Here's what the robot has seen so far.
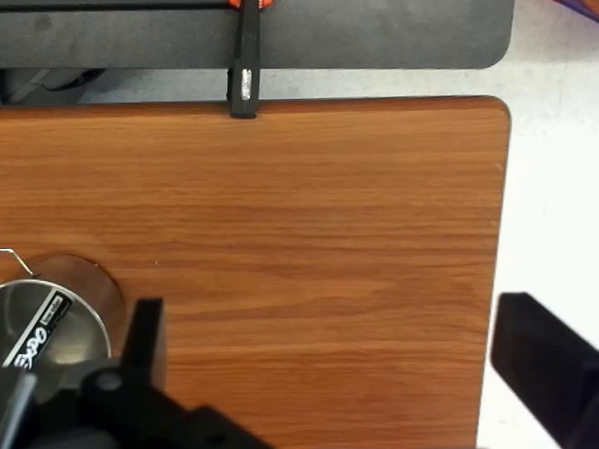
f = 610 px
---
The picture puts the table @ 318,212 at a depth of 17 in.
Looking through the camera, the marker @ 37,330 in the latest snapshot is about 15 in away.
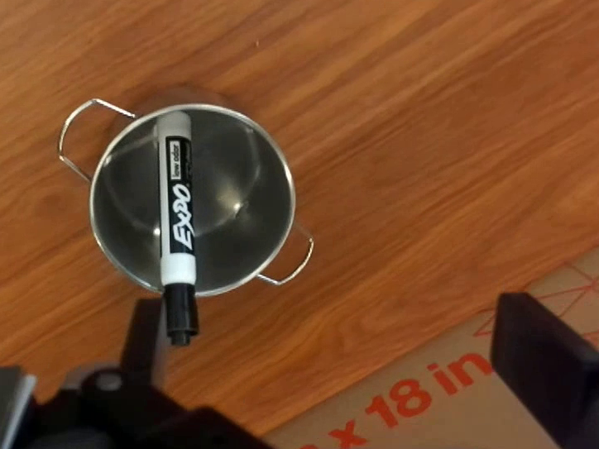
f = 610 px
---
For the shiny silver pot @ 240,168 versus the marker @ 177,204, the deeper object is the shiny silver pot.
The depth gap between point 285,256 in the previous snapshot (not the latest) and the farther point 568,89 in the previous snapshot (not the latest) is 35 in.
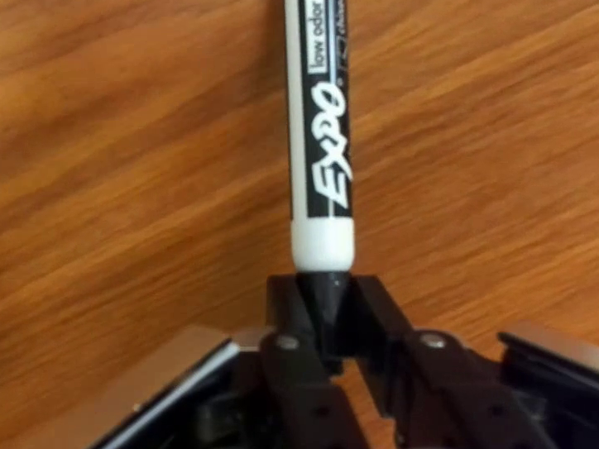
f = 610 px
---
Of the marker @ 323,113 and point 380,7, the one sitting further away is point 380,7.
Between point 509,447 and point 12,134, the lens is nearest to point 509,447.
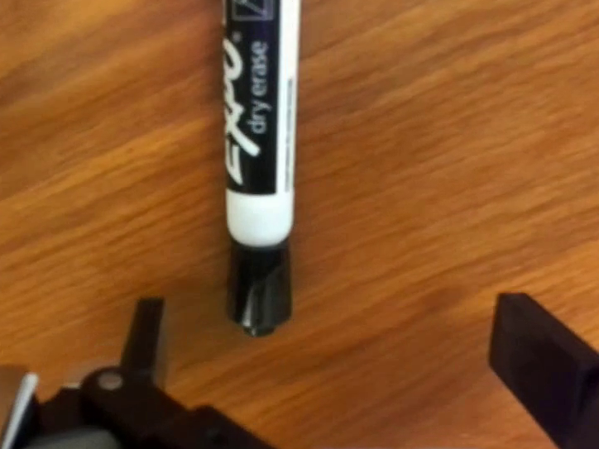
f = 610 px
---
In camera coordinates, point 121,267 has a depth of 6 in.
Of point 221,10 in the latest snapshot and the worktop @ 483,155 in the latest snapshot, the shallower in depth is point 221,10 in the latest snapshot.
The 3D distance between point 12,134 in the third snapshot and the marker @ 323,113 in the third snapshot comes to 4 in.
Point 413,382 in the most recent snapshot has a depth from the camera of 7 in.
